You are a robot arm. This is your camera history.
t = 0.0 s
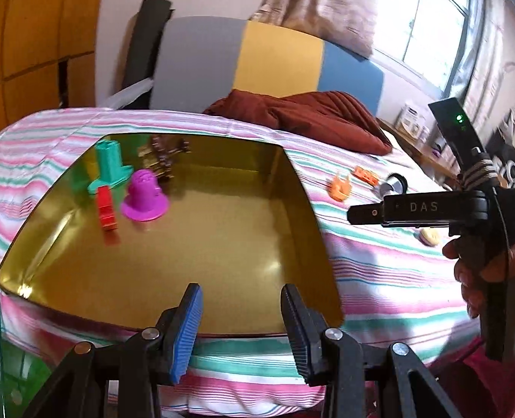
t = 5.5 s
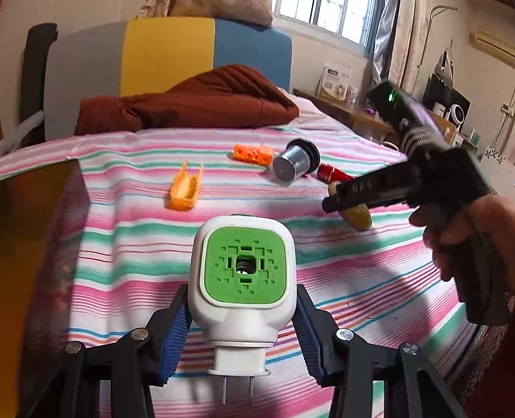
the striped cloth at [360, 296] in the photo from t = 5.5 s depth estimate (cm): 18.3
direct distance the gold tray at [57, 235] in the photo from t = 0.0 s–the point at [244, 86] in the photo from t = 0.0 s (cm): 97.6
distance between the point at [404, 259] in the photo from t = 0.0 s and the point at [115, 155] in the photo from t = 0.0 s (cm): 43.0
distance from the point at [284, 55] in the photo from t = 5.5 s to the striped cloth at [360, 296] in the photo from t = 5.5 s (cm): 109.8
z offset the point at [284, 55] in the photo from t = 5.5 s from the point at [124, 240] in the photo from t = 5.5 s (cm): 74.9
